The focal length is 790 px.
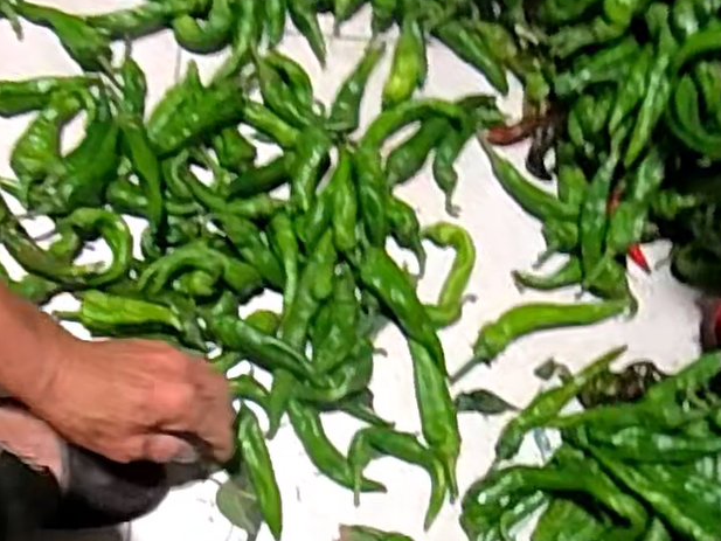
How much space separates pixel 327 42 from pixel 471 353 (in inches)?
11.66

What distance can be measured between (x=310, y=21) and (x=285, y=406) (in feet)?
1.08

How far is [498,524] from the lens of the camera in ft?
1.92

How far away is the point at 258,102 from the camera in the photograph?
0.67 meters

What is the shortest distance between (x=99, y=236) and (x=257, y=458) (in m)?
0.22

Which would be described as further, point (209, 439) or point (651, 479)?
point (651, 479)

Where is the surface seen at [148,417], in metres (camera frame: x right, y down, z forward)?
(-0.124, 0.086, 0.448)

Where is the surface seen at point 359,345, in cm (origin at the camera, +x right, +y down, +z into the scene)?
(-0.1, 5.7, 59.6)

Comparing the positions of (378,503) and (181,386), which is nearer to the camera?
(181,386)

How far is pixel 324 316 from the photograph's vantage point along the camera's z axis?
603mm

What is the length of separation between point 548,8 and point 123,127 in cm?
35.2

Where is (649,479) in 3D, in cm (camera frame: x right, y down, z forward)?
(20.1, 14.7, 56.3)

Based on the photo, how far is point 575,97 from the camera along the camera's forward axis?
0.65 metres

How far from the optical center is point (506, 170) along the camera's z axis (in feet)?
2.21

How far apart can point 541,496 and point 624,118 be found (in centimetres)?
28.7

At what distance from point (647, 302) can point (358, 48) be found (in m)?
0.32

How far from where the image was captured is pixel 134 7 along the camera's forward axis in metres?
0.67

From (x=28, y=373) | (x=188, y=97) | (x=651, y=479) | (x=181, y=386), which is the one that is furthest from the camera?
(x=188, y=97)

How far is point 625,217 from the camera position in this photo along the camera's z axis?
62.4 cm

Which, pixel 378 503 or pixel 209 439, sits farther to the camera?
pixel 378 503

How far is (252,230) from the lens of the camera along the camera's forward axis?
0.59 m

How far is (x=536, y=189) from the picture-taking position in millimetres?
657

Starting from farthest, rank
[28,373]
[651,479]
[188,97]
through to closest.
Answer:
[188,97]
[651,479]
[28,373]
